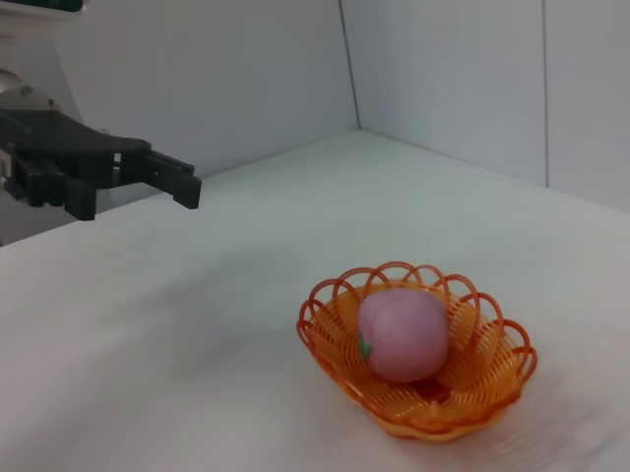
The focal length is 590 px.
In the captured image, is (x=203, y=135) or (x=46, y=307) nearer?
(x=46, y=307)

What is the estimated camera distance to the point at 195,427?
0.40 meters

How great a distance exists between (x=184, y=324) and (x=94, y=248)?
0.852 feet

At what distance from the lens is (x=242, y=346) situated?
474mm

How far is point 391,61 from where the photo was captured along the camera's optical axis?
0.80 metres

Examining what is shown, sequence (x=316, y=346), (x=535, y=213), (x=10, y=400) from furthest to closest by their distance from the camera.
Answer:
(x=535, y=213) → (x=10, y=400) → (x=316, y=346)

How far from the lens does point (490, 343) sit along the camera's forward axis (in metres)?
0.38

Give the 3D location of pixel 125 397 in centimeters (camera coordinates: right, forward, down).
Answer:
(-14.5, 44.6, 11.9)

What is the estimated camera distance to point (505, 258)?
0.52 metres

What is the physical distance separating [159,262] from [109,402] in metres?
0.23

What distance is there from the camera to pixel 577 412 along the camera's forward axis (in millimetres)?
348

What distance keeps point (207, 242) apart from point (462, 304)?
34.7cm

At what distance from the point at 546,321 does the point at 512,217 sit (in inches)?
6.81

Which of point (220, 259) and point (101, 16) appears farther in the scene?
point (101, 16)

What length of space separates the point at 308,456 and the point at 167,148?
0.59m

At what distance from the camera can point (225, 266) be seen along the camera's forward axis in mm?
606

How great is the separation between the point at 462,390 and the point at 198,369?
20.2 centimetres

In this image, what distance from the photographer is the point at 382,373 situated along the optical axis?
38.4cm

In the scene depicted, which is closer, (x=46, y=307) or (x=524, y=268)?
(x=524, y=268)

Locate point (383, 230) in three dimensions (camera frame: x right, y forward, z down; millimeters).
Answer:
(63, 610, -7)

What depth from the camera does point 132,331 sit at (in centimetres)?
52.9

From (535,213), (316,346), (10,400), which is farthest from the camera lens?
(535,213)

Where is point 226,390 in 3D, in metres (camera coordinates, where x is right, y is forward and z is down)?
(-0.068, 0.430, 0.110)
